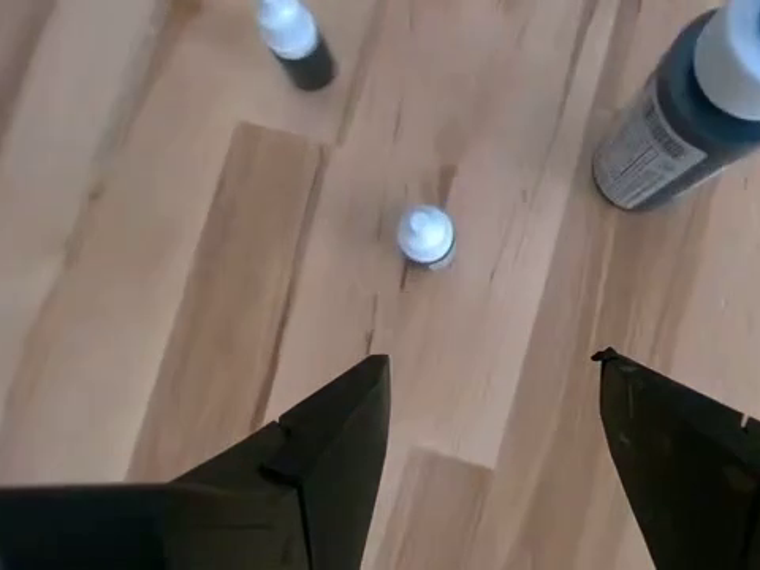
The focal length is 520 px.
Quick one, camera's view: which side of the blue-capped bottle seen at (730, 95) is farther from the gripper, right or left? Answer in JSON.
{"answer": "right"}
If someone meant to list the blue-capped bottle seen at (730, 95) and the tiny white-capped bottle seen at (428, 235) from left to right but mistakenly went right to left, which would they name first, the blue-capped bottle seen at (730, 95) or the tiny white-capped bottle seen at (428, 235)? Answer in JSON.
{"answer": "the blue-capped bottle"}
